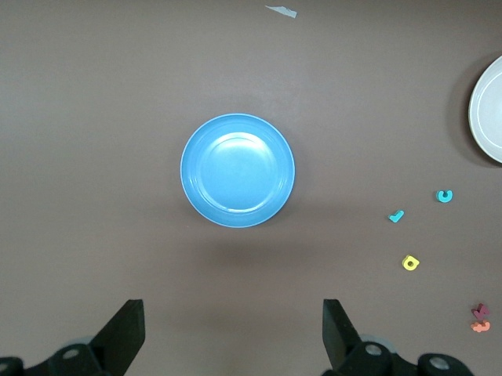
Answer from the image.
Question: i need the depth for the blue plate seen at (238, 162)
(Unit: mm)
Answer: The depth is 535 mm.

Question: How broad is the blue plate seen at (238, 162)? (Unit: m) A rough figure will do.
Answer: I'd say 0.20 m.

